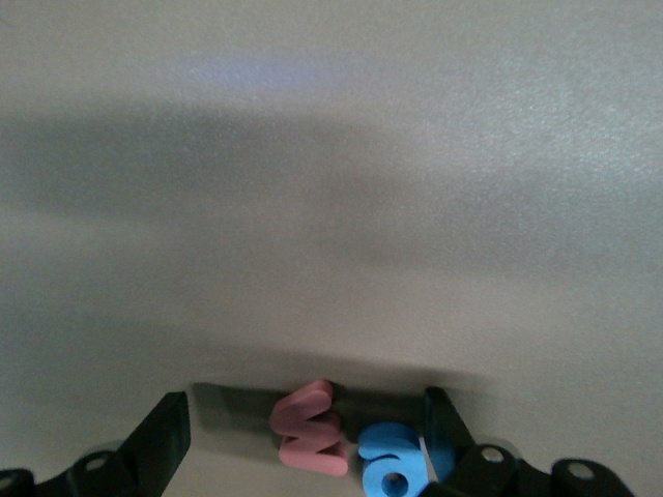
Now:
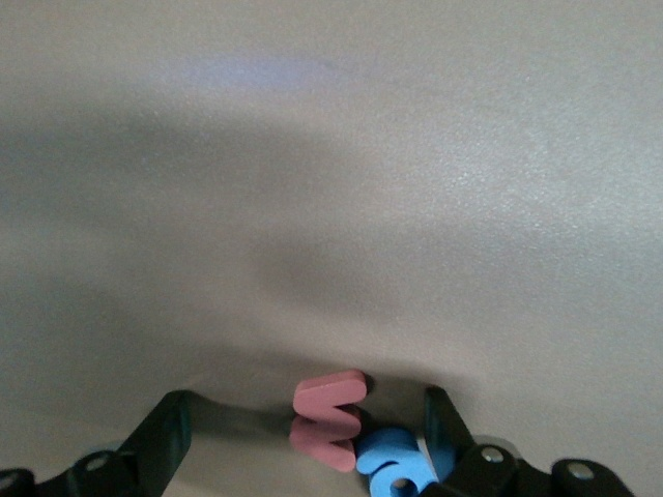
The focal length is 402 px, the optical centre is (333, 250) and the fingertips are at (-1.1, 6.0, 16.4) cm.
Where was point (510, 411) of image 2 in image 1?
[518, 410]
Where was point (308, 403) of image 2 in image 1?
[284, 418]
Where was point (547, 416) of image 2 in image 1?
[559, 414]
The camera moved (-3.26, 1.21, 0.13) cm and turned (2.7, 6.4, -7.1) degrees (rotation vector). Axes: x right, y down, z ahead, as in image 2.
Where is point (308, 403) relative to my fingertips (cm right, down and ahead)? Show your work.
Same point in image 1: (284, 418)
Lens distortion: small
With the camera's turn undone = (284, 418) rotated by (-2.7, -6.4, 7.1) degrees = (213, 434)
Disparity in x = 213 − 308 = -95 px
Pixels from centre = 213 − 333 = -120 px
Depth = (focal length × move right − pixels from centre × move ahead) / disparity = (402 × (-3.26) − (-120) × 0.13) / (-95) = (-1310.52 − (-15.6)) / (-95) = -1294.92 / (-95) = 13.6 cm
Right of the camera = (x − centre x) × depth / focal length = (308 − 333) × 13.6 / 402 = -0.8 cm
Down from the camera = (y − centre y) × depth / focal length = (403 − 250) × 13.6 / 402 = 5.2 cm
From the fingertips = (right, down, depth) − fingertips = (-0.8, 5.2, 13.6) − (-1.1, 6.0, 16.4) = (0.3, -0.8, -2.8) cm
Is that point where the fingertips would close? maybe
